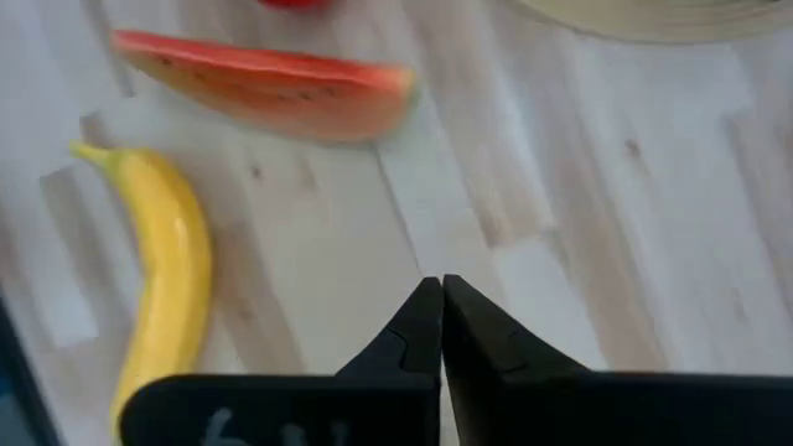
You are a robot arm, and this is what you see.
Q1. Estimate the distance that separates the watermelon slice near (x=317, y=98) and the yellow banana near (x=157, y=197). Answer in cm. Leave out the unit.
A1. 11.4

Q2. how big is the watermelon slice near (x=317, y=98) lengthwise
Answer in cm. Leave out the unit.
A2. 14.1

